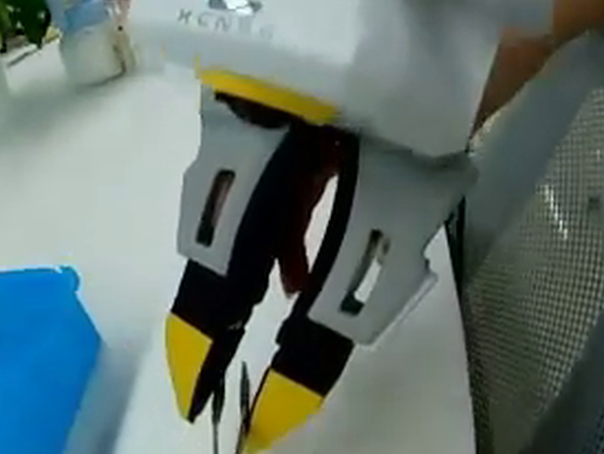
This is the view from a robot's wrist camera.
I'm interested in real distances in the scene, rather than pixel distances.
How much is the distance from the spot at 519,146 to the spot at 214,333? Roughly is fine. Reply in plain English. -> In the real scene, the spot at 519,146 and the spot at 214,333 are separated by 19 cm, point to point.
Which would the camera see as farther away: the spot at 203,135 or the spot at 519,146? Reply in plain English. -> Comparing how far the spot at 203,135 and the spot at 519,146 are from the camera, the farther is the spot at 519,146.
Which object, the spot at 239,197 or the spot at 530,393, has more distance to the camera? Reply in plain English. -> Comparing the spot at 530,393 and the spot at 239,197, the more distant object is the spot at 530,393.
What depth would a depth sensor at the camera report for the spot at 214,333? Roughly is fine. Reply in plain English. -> Looking through the camera, the spot at 214,333 is about 16 cm away.
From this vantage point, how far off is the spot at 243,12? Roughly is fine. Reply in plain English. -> Seen from the camera, the spot at 243,12 lies at a depth of 7 cm.
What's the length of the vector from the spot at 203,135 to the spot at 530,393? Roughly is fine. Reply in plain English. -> The estimated distance from the spot at 530,393 to the spot at 203,135 is 18 cm.
